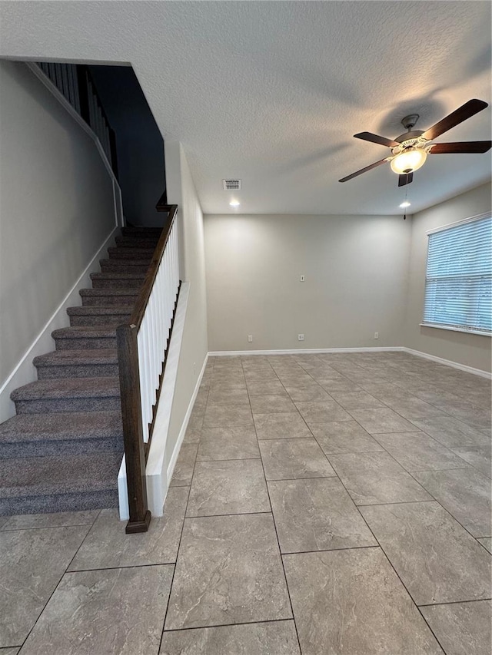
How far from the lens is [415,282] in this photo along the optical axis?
5.20 m

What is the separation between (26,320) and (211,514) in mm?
2090

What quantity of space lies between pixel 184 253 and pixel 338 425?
2331 mm

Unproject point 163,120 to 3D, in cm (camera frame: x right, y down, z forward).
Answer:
(-73, -183, 225)

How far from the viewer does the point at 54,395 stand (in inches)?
75.1

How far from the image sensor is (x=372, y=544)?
4.28 ft

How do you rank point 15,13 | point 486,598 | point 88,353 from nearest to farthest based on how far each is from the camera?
point 486,598 → point 15,13 → point 88,353

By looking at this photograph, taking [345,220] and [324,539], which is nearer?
[324,539]

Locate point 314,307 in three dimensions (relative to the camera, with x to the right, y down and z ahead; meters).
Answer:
(1.42, -0.42, 5.32)

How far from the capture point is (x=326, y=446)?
84.4 inches

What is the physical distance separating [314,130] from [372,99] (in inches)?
20.8

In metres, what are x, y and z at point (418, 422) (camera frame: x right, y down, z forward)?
(1.70, 0.94, 2.52)

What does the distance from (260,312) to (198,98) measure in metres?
3.61

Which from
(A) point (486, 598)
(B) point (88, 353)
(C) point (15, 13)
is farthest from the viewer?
(B) point (88, 353)

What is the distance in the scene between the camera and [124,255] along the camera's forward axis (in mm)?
3684

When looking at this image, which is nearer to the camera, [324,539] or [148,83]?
[324,539]

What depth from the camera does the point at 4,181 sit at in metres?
1.93

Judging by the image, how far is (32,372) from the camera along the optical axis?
2125mm

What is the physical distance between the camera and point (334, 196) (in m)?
4.16

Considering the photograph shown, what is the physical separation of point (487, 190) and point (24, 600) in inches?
239

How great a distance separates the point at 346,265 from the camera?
5.27 metres

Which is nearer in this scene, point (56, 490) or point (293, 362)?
point (56, 490)

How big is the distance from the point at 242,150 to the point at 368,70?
53.0 inches
